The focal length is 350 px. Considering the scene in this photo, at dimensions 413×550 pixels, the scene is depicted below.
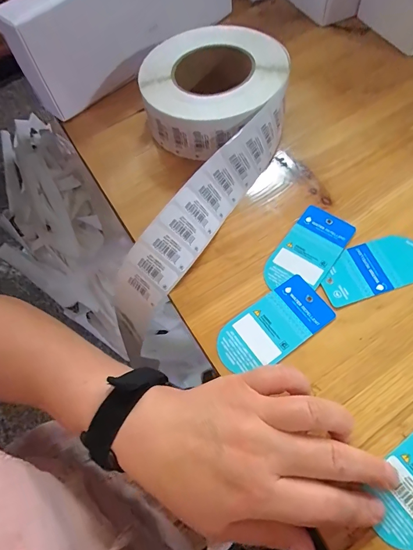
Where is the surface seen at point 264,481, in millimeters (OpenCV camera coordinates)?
(33, 117, 199)

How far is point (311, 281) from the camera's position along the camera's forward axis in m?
0.290

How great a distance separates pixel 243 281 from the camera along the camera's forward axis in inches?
11.63

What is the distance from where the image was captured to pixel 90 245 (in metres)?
1.184

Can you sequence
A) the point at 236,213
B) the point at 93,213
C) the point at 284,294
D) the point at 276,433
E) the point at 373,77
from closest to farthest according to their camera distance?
the point at 276,433, the point at 284,294, the point at 236,213, the point at 373,77, the point at 93,213

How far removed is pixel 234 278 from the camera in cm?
29.7

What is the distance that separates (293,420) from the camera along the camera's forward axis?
0.689 ft

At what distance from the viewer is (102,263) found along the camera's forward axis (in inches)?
45.65

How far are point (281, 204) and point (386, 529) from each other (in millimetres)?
250

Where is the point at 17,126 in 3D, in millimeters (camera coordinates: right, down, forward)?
(-771, -605, 1431)

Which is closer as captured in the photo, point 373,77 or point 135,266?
point 135,266

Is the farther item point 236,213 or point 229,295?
point 236,213

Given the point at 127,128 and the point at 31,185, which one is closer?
the point at 127,128

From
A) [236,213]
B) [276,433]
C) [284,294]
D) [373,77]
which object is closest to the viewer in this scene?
[276,433]

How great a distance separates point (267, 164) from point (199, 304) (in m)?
0.157

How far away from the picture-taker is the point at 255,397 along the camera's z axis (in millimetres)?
224

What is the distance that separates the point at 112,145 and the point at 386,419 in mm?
385

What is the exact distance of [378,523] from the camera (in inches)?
8.39

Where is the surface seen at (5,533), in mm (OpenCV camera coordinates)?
(-116, 149, 202)

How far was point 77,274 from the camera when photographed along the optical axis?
1.198m

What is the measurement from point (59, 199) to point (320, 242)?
3.574 ft

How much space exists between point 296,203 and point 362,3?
12.32 inches

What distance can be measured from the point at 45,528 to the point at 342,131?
1.382ft
